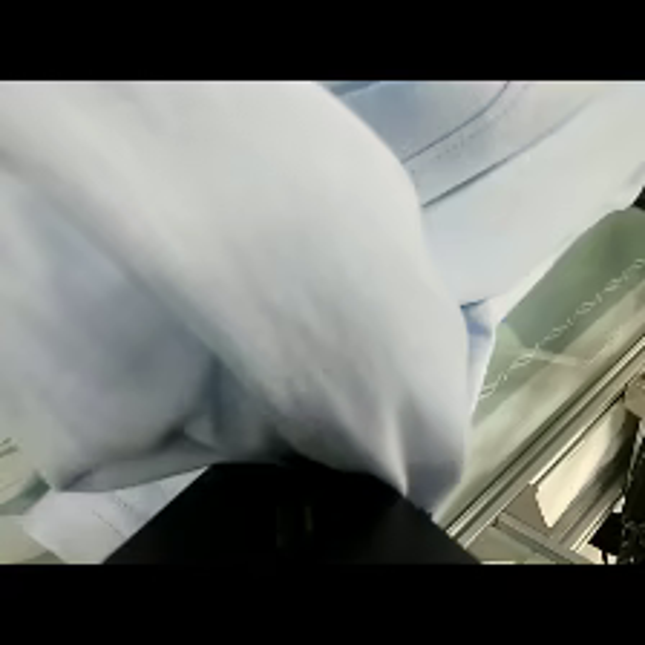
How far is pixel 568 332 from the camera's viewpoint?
436 millimetres

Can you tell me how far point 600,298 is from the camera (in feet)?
1.484

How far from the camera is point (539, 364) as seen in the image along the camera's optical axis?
42.1 centimetres

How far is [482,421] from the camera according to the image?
1.280ft

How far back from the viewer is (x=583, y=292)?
43.3 cm

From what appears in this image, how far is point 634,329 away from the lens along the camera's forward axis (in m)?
0.511

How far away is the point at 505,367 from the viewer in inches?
15.53

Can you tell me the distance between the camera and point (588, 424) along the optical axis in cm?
51.0

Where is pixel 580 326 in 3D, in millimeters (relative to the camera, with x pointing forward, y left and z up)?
(446, -180, 5)

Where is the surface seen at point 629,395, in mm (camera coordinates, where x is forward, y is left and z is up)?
(545, -259, -49)

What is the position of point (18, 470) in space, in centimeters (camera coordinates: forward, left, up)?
(17.9, 7.3, -3.5)

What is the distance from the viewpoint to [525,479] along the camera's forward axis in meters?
0.455
